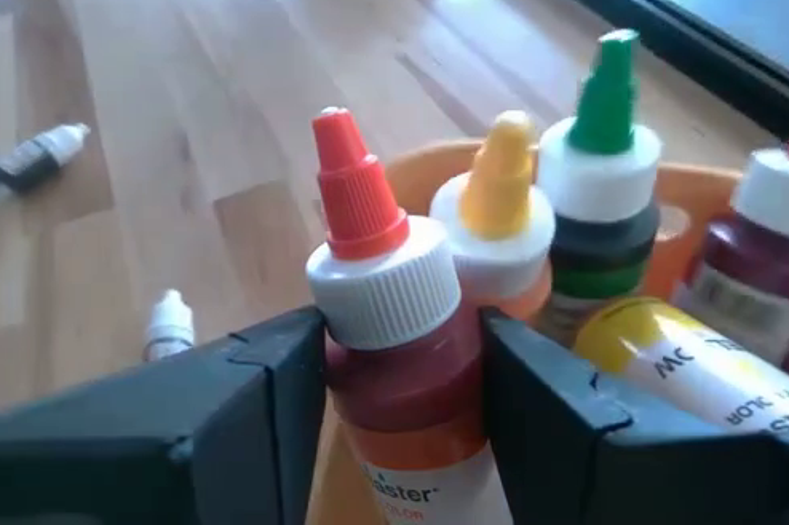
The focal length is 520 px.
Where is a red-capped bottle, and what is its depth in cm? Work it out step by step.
Position in the image: (404, 335)
Endpoints: (329, 332), (466, 307)
Span in the image = √((466 - 329)² + (332 - 307)²) = 139 px
Physical span ≈ 2.6 cm
Depth = focal length × physical span / span in the image = 520 × 2.6 / 139 = 9.7 cm
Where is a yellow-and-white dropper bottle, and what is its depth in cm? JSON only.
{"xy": [494, 211], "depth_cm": 10.4}
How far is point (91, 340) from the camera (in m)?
0.209
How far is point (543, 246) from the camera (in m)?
0.105
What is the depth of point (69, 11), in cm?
37.3
